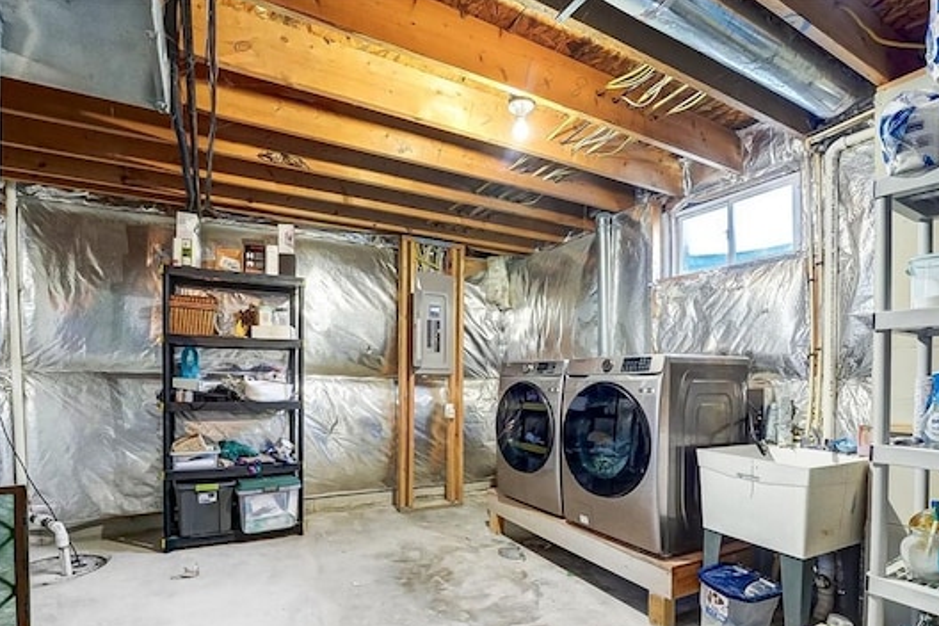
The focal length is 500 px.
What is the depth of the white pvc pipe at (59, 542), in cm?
275.6
